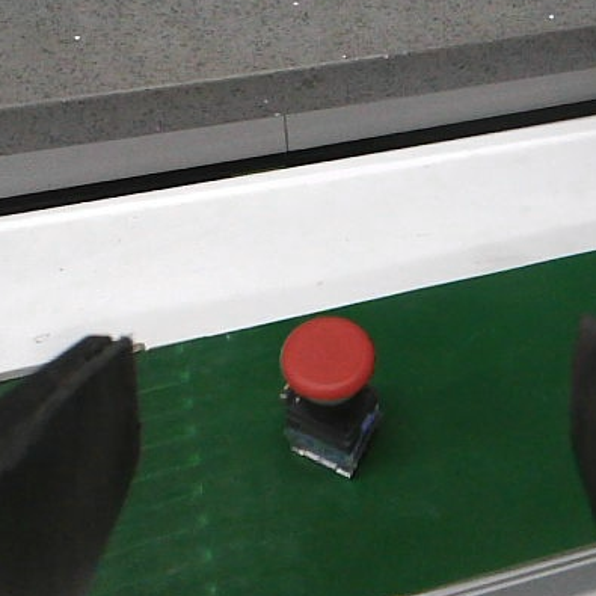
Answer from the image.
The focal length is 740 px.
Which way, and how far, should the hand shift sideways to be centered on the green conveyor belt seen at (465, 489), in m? 0.05 m to the right
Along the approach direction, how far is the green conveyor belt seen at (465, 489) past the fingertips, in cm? about 17 cm
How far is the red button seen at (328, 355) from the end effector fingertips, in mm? about 190 mm
